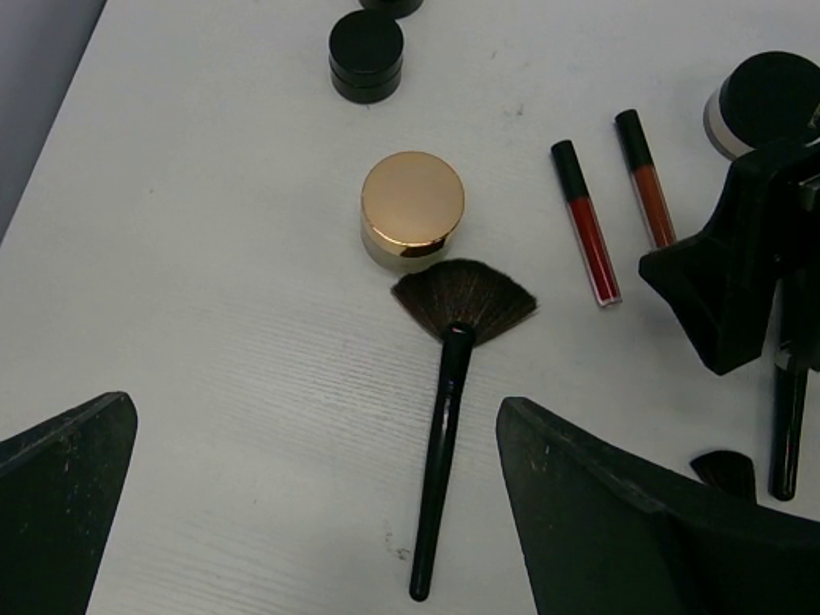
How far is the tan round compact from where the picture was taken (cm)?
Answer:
33 cm
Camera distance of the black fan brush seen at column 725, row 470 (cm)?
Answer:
33 cm
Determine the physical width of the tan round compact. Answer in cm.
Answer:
5 cm
